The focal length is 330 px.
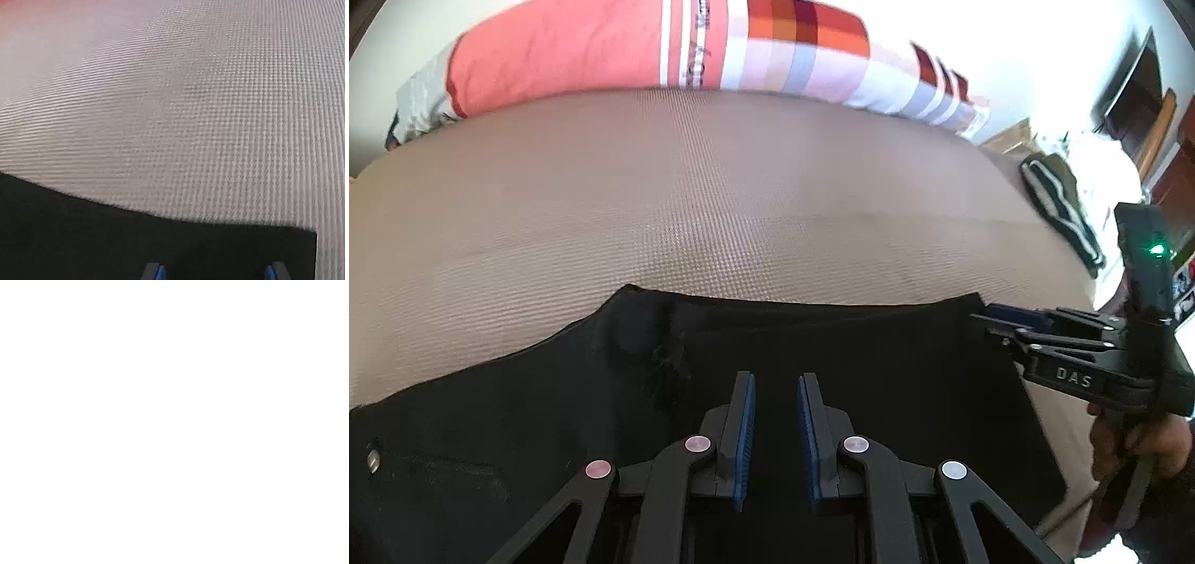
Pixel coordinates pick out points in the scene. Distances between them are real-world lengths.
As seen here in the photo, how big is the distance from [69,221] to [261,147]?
0.371 ft

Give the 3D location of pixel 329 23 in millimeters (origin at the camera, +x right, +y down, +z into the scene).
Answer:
(126, -102, 239)

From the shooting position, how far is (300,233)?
0.132 meters

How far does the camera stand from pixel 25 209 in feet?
0.575

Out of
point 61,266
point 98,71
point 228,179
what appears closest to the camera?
point 61,266

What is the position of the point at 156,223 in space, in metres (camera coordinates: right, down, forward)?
(-0.008, 0.040, 0.154)

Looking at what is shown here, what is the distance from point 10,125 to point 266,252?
221 millimetres

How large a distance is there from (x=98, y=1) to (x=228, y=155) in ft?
0.875

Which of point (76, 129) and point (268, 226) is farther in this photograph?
point (76, 129)

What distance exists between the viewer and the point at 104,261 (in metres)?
0.147

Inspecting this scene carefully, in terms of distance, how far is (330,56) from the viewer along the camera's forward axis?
21.3cm

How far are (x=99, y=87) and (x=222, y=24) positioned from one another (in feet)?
0.369

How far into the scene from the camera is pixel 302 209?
0.151m

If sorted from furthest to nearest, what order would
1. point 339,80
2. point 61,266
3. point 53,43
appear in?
point 53,43
point 339,80
point 61,266

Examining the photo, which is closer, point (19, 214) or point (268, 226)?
point (268, 226)

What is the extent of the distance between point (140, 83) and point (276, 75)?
0.316 ft

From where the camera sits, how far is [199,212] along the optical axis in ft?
0.539

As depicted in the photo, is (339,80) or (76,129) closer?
(339,80)

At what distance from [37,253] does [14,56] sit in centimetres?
24.9

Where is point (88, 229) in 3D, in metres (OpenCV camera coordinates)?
(-0.044, 0.044, 0.159)

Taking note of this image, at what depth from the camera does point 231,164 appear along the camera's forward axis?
17.7 centimetres

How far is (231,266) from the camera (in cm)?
13.1

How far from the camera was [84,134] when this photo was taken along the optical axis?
0.719 ft
